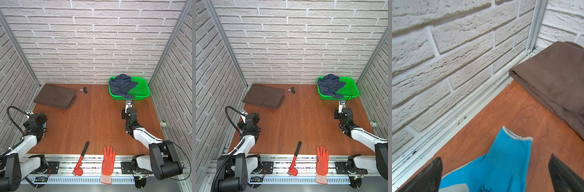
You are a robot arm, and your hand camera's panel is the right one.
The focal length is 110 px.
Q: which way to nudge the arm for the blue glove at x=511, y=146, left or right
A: Right
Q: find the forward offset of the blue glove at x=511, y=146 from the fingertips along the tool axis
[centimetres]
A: About 7.7 centimetres
